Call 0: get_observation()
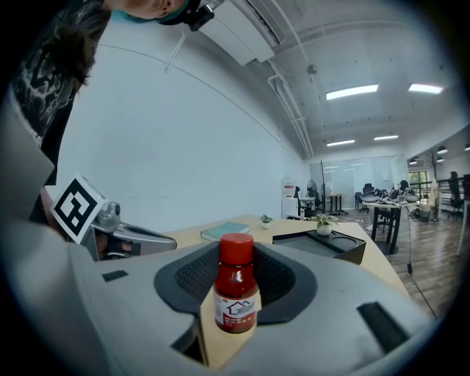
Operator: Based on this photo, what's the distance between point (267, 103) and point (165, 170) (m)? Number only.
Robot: 2.85
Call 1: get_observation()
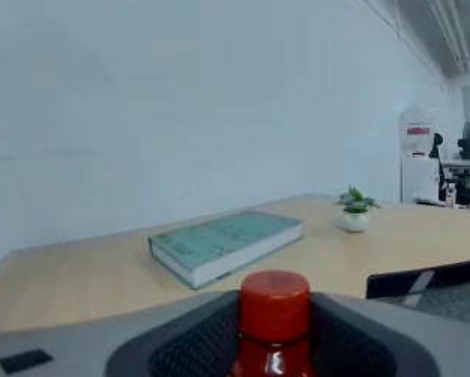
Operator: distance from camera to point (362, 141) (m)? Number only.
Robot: 1.29
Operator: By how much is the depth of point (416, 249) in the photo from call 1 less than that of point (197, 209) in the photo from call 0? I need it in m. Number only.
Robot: 0.53
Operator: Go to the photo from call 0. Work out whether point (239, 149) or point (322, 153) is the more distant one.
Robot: point (322, 153)
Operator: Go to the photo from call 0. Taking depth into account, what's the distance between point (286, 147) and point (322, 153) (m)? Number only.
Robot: 3.14
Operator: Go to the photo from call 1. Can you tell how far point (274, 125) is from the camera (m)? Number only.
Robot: 0.89
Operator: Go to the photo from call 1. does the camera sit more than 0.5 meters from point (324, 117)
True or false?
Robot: True
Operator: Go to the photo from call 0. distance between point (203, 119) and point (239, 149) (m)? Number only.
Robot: 0.53
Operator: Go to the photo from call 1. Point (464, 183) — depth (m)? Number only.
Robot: 2.02
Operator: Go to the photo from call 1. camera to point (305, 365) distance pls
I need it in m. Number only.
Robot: 0.09
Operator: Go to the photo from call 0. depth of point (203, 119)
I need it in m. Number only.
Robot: 0.93
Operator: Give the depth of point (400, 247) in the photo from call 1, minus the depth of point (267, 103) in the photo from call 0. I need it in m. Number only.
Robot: -2.01
